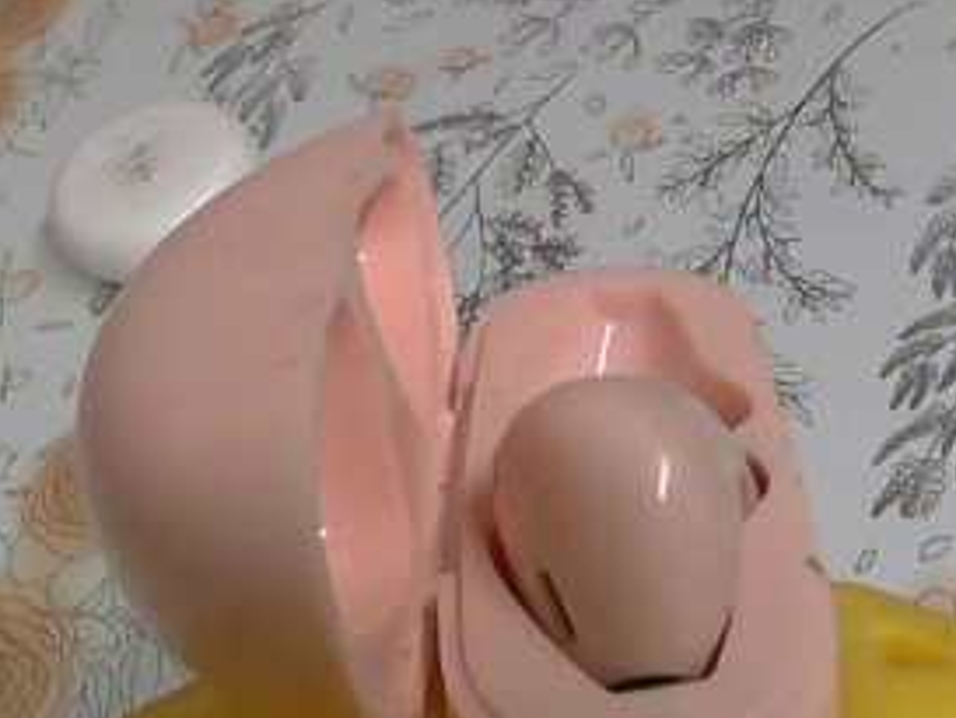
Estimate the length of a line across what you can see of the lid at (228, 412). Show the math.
Actual size ≈ 2.0 cm
Opposite edges: (83, 397), (448, 436)
Apparent size = √((448 - 83)² + (436 - 397)²) = 367 px
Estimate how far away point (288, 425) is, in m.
0.064
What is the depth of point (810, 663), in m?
0.066
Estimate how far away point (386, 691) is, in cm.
6.7
